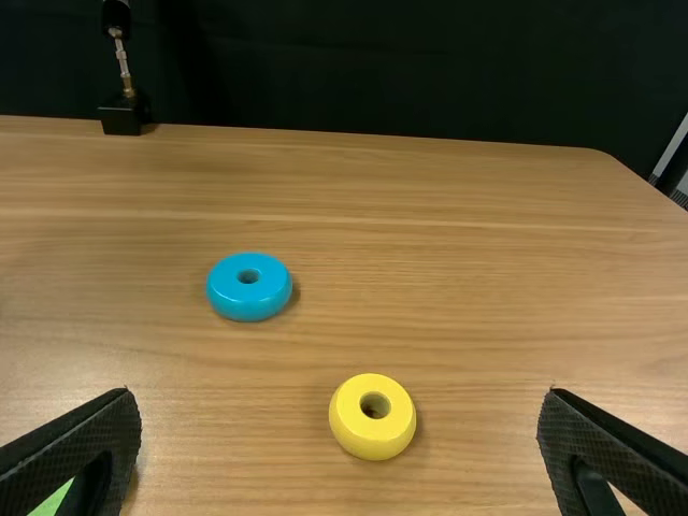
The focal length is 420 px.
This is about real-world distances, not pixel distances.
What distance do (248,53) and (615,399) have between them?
2.087 ft

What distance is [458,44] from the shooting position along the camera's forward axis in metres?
0.629

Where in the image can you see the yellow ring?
[370,439]

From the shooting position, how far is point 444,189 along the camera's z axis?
487mm

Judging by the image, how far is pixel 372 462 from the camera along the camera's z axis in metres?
0.227

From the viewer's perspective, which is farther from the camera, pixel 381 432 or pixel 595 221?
pixel 595 221

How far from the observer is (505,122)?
0.698 meters

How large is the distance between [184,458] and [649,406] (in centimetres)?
29.1

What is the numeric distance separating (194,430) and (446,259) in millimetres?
252

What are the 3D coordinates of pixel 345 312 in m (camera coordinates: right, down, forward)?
(0.006, 0.040, 0.317)

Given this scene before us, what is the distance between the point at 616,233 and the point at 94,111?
2.552ft

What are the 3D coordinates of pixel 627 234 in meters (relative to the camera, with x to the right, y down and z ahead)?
(0.309, -0.027, 0.440)

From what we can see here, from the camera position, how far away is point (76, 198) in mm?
412

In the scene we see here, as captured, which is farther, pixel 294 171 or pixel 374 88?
pixel 374 88

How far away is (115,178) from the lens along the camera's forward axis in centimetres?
44.8

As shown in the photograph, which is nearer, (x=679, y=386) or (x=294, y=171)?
(x=679, y=386)

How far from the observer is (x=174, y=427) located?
234mm

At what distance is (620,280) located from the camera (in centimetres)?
37.7
